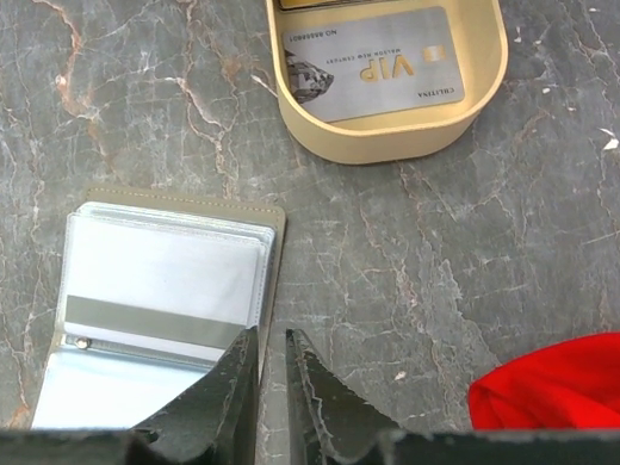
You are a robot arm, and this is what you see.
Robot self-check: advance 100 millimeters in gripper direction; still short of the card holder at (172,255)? No.
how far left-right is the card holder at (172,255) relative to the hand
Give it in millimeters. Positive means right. -46
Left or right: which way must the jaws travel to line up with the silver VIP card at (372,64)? right
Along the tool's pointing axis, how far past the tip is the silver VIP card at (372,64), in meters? 0.170
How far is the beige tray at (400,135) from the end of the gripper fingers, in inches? 4.7
